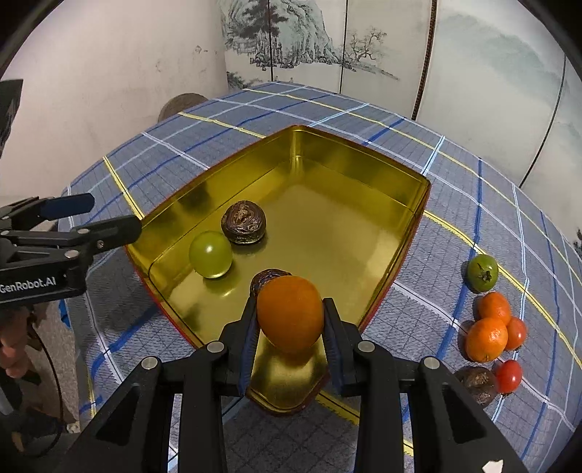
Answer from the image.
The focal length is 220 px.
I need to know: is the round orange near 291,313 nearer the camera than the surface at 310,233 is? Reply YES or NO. YES.
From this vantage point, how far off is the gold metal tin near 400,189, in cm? Roughly 21.7 centimeters.
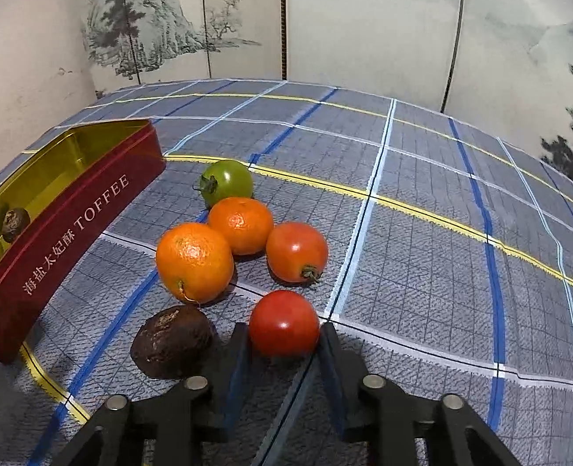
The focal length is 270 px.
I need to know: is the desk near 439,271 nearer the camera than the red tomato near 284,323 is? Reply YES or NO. NO.
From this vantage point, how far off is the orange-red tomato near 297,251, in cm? Roughly 13.1 centimeters.
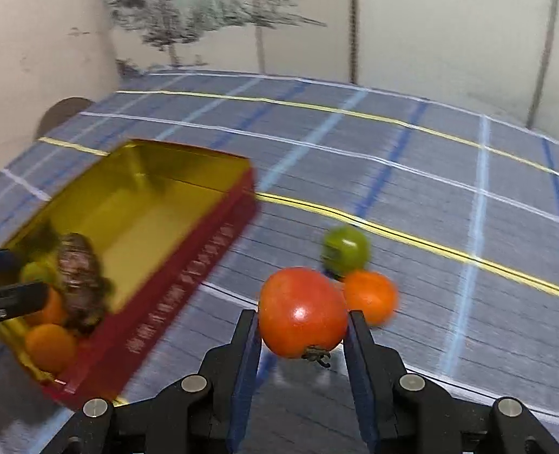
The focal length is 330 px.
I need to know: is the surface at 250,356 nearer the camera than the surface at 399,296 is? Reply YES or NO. YES.
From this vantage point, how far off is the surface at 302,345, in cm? Roughly 10.2 centimeters.
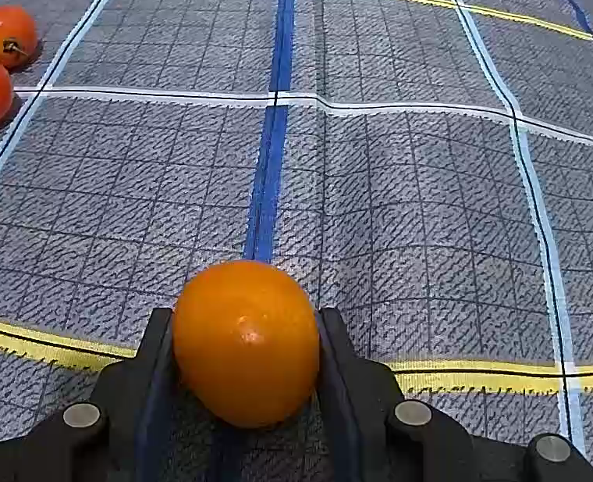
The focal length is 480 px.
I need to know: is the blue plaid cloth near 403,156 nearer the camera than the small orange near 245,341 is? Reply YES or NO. NO.
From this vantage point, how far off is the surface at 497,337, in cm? Roughly 13.4 centimeters.
